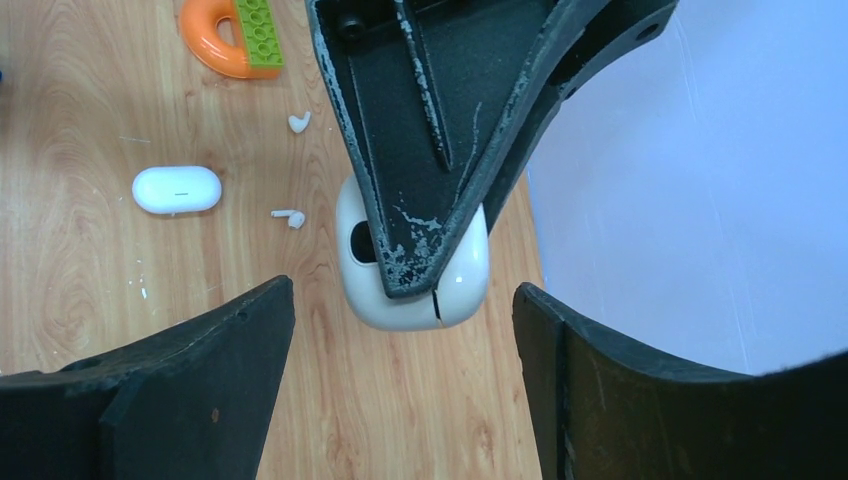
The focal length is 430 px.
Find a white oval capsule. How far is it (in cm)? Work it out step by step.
Location: (178, 189)
Opposite edges: (177, 166), (177, 213)
Size in pixels = 213 − 166 = 47 px
Real size ≈ 4.0 cm
Distance from the camera = focal length × real size / size in pixels = 430 × 4.0 / 47 = 36.6 cm
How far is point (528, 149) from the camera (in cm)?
13.7
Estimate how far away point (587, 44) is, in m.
0.133
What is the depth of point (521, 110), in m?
0.107
